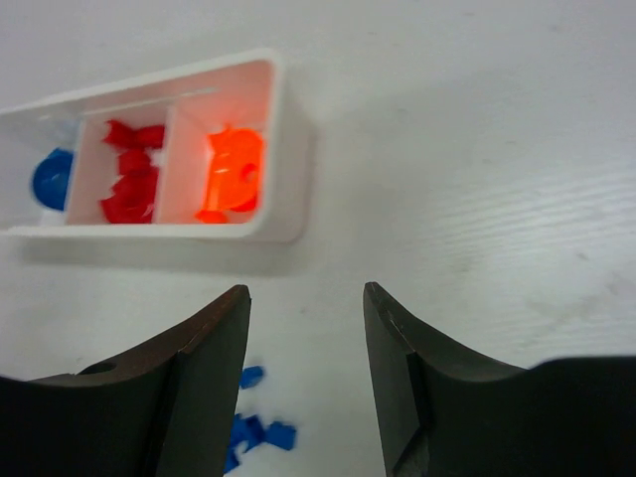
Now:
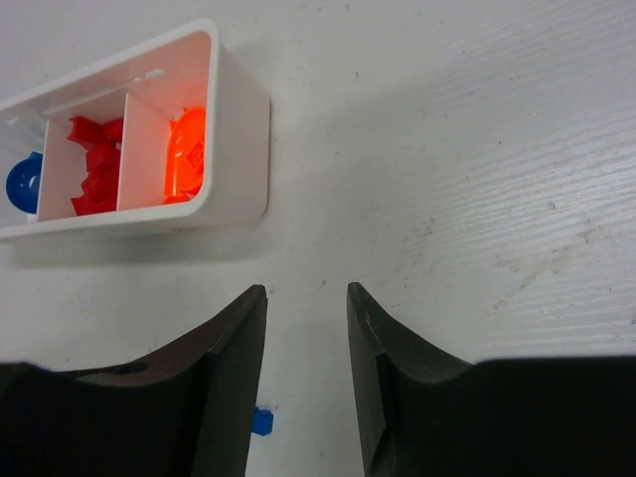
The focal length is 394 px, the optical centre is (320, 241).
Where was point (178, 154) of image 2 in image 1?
[220, 170]
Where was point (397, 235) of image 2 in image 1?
[432, 269]
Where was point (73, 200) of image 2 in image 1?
[101, 202]
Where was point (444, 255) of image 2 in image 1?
[478, 293]
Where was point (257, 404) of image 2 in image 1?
[280, 420]
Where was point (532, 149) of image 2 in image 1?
[567, 202]
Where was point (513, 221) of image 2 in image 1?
[545, 267]
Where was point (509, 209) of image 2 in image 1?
[542, 255]
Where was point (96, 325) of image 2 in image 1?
[114, 328]
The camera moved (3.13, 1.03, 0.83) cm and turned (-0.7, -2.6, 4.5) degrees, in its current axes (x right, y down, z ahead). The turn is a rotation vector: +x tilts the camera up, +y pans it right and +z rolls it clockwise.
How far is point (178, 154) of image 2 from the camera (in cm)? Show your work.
Same point in image 1: (220, 170)
Lens distortion: small
Corrected for the turn = (220, 170) rotated by (0.7, 2.6, -4.5) degrees = (233, 173)
Shift in x = 233 - 178 = 55 px
Pixels from centre = 233 - 320 = -87 px
Depth = (focal length * move right - pixels from centre * move ahead) / shift = (394 * 3.13 - (-87) * 0.83) / 55 = (1233.22 - (-72.21)) / 55 = 1305.43 / 55 = 23.7 cm
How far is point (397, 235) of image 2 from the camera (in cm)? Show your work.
Same point in image 1: (432, 269)
Lens distortion: small
Corrected for the turn = (432, 269) rotated by (0.7, 2.6, -4.5) degrees = (453, 255)
Shift in x = 453 - 397 = 56 px
Pixels from centre = 453 - 320 = 133 px
Depth = (focal length * move right - pixels from centre * move ahead) / shift = (394 * 3.13 - 133 * 0.83) / 56 = (1233.22 - 110.39) / 56 = 1122.83 / 56 = 20.1 cm
